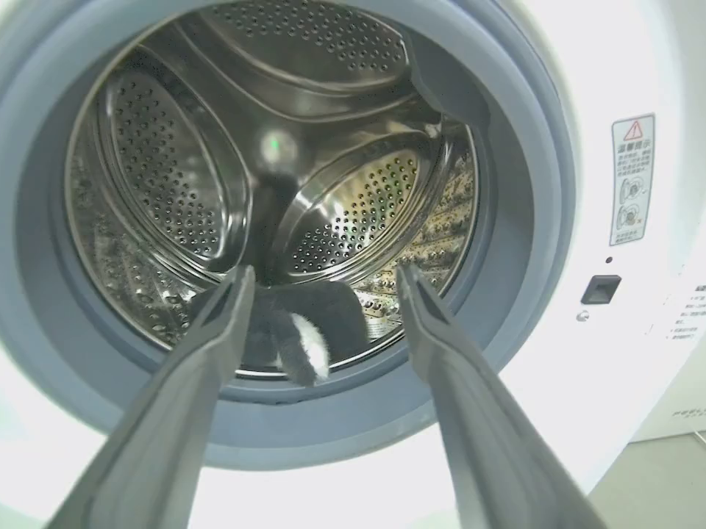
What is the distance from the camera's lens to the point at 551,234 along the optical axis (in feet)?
0.709

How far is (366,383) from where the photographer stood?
0.324 metres

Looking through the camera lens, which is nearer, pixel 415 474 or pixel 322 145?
pixel 415 474

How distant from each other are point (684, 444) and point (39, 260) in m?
1.078

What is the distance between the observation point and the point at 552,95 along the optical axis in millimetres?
176

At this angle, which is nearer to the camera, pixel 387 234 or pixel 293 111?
pixel 293 111

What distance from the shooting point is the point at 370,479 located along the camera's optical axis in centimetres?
31.5

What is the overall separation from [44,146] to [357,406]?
0.276 m

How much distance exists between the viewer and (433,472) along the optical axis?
1.063 ft

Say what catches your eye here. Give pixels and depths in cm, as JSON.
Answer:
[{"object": "grey seal", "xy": [526, 220], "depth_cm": 21.8}, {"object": "black-and-white plush toy", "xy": [305, 331], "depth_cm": 36.0}]

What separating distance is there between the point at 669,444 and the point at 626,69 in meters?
0.882

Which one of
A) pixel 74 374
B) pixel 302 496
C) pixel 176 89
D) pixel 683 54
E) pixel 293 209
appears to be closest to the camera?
pixel 683 54

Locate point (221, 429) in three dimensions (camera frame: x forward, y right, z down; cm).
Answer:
(27.8, -10.3, 13.0)

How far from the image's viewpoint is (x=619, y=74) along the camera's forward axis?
18.0 centimetres

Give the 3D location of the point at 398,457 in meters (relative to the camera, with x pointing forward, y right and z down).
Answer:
(0.308, 0.038, 0.163)

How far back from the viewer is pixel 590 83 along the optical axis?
180 mm

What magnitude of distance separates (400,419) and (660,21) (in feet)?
0.933

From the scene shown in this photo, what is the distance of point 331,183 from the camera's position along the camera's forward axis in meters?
0.573
